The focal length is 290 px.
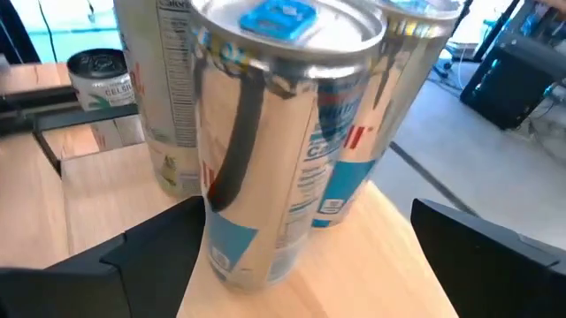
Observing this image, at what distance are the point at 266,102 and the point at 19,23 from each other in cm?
144.7

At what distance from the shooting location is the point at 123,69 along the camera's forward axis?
263 mm

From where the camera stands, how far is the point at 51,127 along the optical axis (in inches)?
6.66

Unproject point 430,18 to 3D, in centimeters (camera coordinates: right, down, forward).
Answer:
(4.9, -4.9, 9.9)

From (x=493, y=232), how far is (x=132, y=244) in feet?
0.299

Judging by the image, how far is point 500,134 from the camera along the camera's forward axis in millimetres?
2178

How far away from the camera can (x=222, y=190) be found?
0.321 ft

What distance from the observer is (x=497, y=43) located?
2.219 m

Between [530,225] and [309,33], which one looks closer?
[309,33]

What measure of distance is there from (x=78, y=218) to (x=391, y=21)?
19.0 cm

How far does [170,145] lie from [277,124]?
0.096m

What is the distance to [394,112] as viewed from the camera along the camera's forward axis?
12.5 centimetres

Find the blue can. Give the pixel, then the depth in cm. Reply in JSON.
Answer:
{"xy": [266, 142], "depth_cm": 7.9}

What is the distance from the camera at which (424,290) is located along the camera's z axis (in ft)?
0.553

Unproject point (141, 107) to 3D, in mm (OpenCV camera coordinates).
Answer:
(-73, -26, 142)

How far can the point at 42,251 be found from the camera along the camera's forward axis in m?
0.286

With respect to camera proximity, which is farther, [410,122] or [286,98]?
[410,122]

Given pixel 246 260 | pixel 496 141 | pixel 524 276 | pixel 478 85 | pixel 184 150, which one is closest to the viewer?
pixel 524 276
